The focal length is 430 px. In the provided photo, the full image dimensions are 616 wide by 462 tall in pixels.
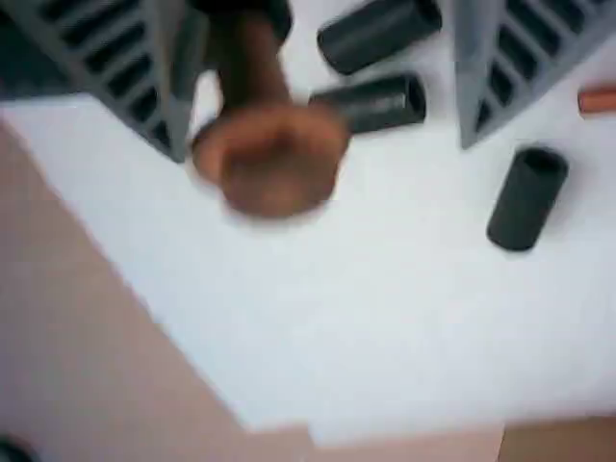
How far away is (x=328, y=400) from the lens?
0.271m

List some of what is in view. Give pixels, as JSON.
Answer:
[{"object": "white sheet", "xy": [385, 318]}]

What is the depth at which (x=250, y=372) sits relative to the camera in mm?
275
